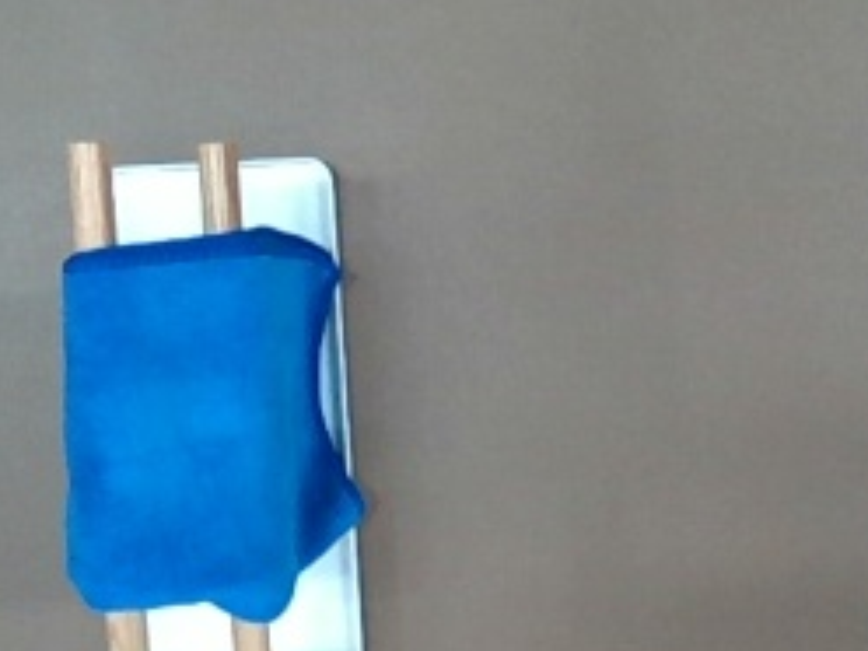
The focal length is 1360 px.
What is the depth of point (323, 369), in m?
0.620
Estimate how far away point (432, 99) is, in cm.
61.6
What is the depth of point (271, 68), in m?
0.613
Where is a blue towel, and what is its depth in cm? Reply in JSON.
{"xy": [215, 488], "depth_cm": 50.5}
